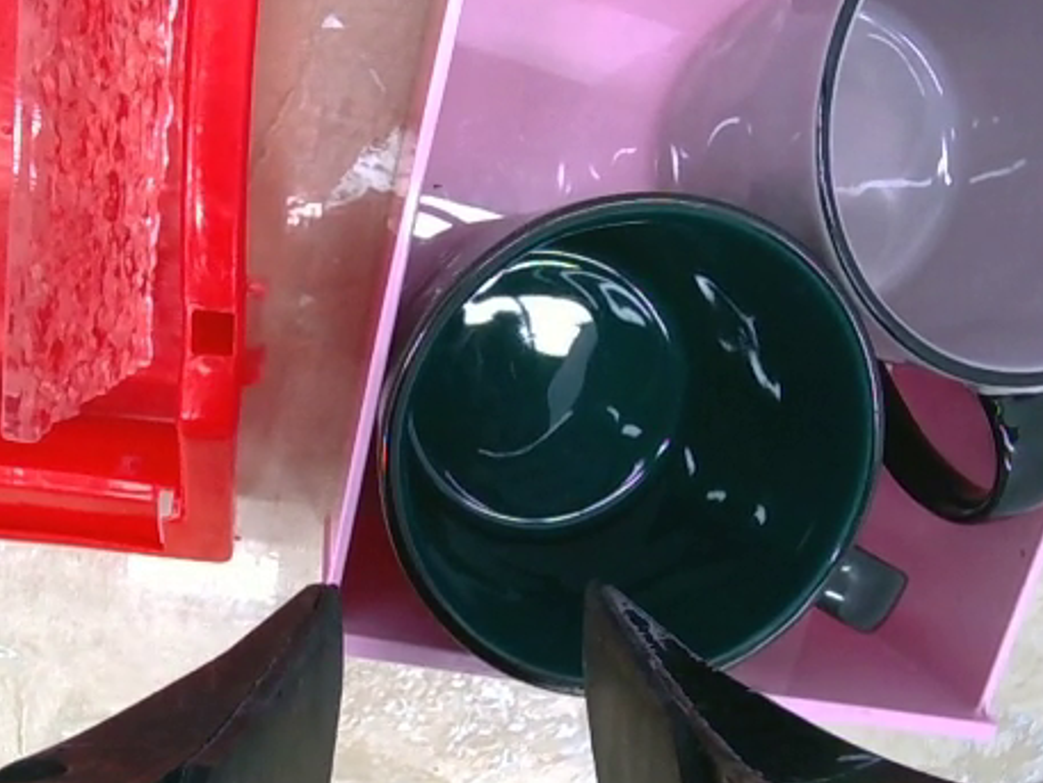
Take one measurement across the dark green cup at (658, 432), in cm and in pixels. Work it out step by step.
Physical size ≈ 8.7 cm
Edges: (379, 479), (879, 396)
Apparent size = sqrt((879 - 379)^2 + (479 - 396)^2) = 507 px
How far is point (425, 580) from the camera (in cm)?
15.5
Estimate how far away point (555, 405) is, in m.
0.218
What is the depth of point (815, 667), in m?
0.201
